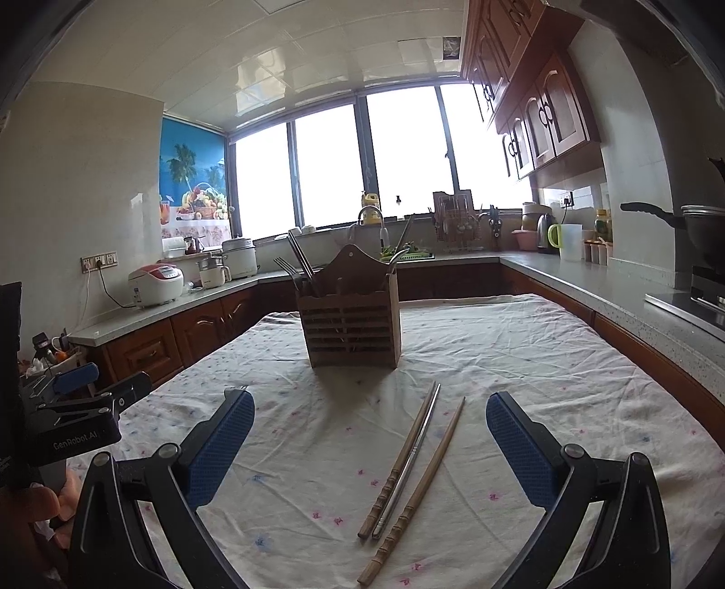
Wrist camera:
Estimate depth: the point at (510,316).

56 centimetres

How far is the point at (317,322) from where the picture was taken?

43 centimetres

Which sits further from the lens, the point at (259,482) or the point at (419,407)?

the point at (419,407)

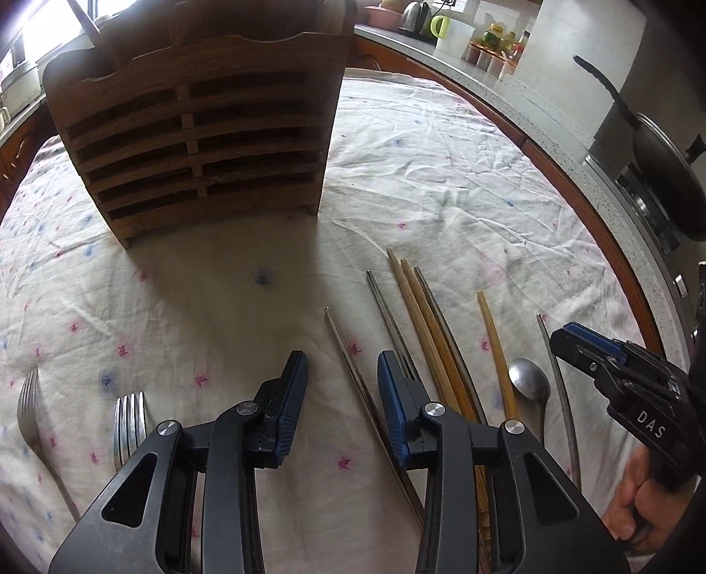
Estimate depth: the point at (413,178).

22 centimetres

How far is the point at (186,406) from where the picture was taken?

11 centimetres

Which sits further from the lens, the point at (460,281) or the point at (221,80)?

the point at (460,281)

